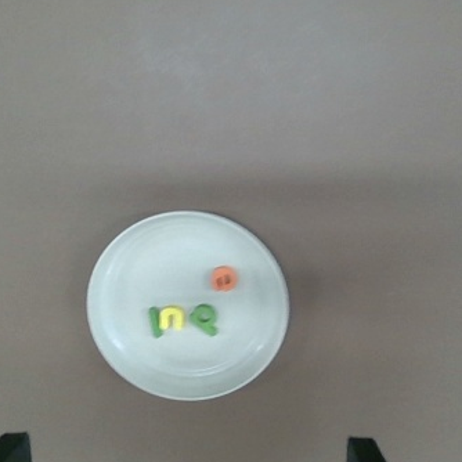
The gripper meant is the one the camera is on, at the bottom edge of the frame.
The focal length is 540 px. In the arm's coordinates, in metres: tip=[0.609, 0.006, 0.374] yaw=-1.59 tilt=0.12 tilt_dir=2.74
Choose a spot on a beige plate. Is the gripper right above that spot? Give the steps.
Beige plate: at (139, 273)
Where the gripper would land: (231, 228)
Error right in the image ≈ -0.094 m
Error up in the image ≈ -0.050 m
Image right, in the arm's axes = (cos(yaw), sin(yaw)) = (cos(-1.59), sin(-1.59)) = (-0.019, -1.000)
Image up, in the arm's axes = (-sin(yaw), cos(yaw)) = (1.000, -0.019)
Move = error right × image right + error up × image up = -0.094 × (-0.019, -1.000) + (-0.050) × (1.000, -0.019) = (-0.048, 0.095) m
New position = tip + move = (0.609, 0.006) + (-0.048, 0.095) = (0.561, 0.101) m
Length of the move = √((-0.048)² + 0.095²) = 0.106 m
Lined up (within 0.02 m)? 0.106 ≥ 0.02, so no
